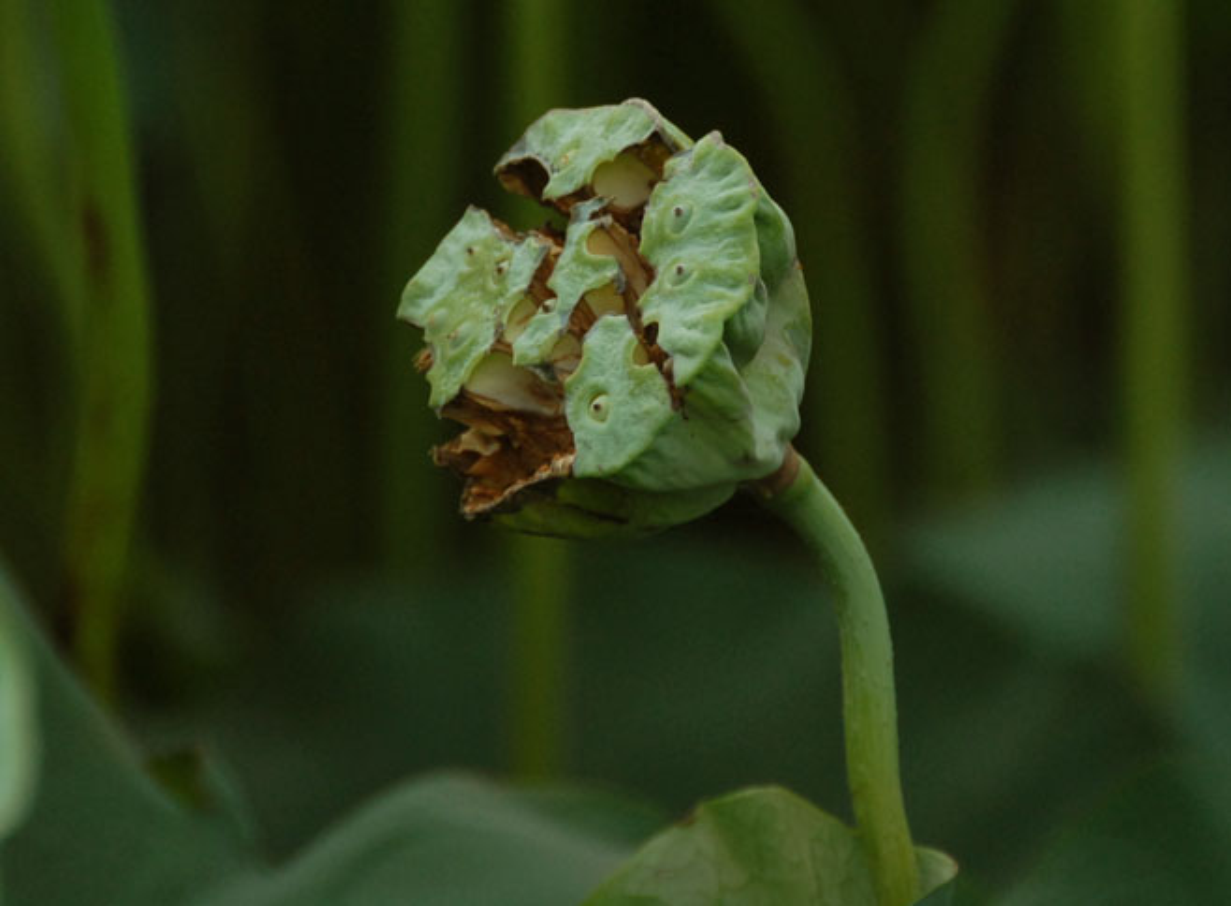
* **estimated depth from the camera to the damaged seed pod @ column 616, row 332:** 51.6 centimetres.
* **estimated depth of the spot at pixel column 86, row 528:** 75.9 centimetres.
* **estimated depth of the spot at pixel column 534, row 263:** 53.2 centimetres.
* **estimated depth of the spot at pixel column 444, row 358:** 54.1 centimetres.
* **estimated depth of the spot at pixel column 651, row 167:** 53.9 centimetres.
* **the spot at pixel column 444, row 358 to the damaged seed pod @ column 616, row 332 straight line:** 4.5 centimetres.
